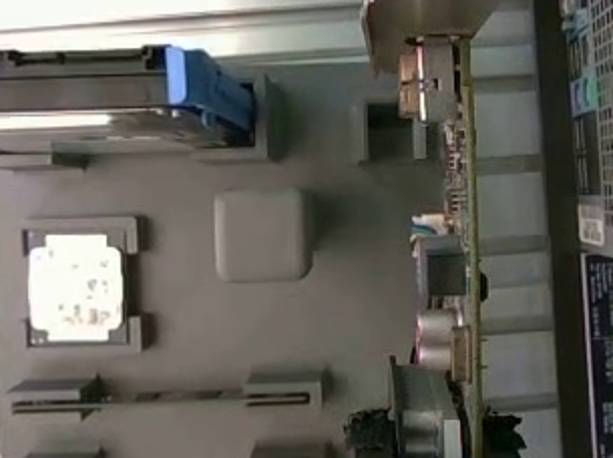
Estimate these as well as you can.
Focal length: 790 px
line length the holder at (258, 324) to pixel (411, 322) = 7.4 centimetres
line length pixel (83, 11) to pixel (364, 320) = 20.5 centimetres
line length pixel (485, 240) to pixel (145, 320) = 17.0 centimetres
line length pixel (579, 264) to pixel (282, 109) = 16.0 centimetres
